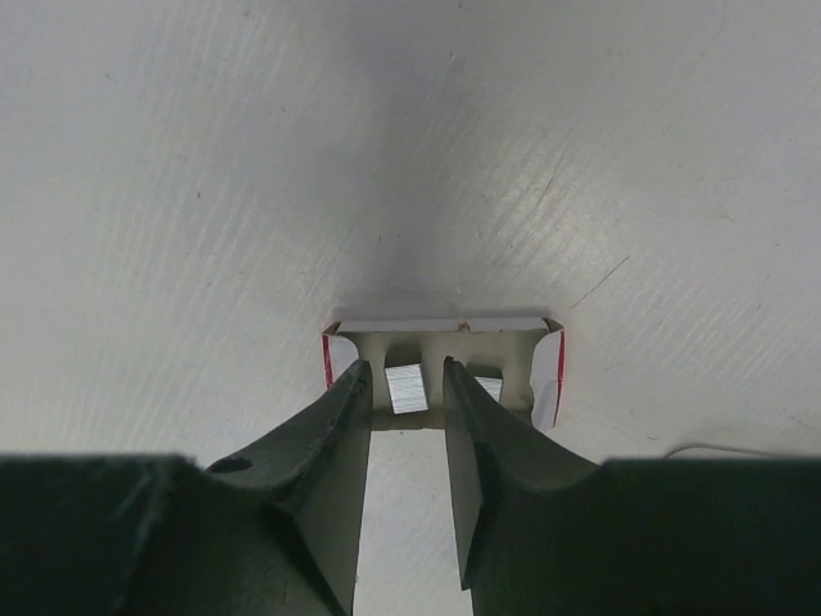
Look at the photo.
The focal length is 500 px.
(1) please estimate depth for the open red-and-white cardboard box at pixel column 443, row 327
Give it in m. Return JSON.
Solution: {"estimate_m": 0.160}
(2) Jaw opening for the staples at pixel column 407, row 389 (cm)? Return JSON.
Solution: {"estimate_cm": 1.1}
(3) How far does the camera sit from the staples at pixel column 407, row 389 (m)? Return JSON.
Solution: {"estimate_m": 0.167}
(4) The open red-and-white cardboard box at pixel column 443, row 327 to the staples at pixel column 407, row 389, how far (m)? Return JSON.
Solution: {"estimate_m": 0.025}
